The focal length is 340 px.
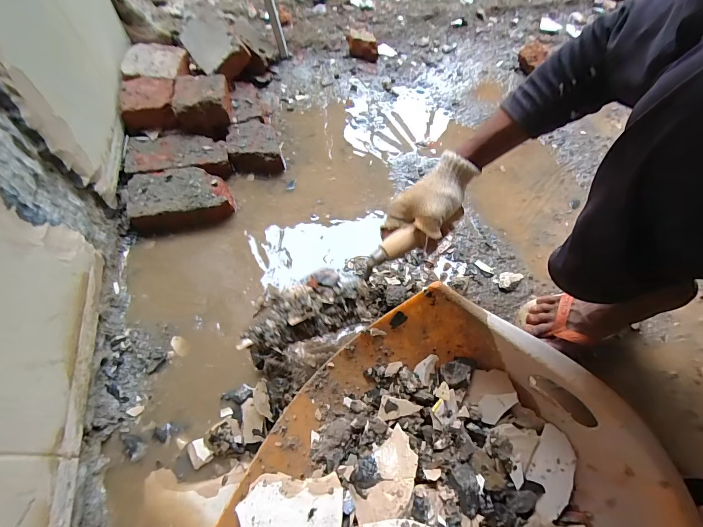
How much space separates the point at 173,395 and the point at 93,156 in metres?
0.407

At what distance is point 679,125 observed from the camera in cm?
18.3

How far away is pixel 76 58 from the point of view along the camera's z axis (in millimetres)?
559

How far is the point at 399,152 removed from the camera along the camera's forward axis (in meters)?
0.750

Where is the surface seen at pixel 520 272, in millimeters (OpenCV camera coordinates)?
(302, 17, 599)

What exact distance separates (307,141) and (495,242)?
46.6cm

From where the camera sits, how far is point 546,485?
0.376m

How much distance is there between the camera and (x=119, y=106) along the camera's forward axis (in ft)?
2.148

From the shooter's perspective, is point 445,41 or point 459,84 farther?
point 445,41

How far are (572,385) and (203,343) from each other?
0.498 meters

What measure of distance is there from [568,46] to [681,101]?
0.742 feet

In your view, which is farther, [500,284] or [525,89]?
[500,284]

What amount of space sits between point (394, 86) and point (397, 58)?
0.409 feet

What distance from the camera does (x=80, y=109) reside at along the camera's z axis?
53.7cm

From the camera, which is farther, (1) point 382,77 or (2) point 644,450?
(1) point 382,77

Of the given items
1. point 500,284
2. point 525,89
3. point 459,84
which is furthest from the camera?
point 459,84

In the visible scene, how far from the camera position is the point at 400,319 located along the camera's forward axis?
1.235 feet

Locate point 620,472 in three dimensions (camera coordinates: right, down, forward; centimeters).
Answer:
(29.2, 22.6, 36.2)

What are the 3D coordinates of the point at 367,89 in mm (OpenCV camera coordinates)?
(41, -455, 875)

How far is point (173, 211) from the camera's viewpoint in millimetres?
604

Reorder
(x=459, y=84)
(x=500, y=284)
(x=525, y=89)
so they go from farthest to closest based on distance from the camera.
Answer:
(x=459, y=84), (x=500, y=284), (x=525, y=89)

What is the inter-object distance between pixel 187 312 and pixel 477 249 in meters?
0.520

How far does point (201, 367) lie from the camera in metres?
0.511
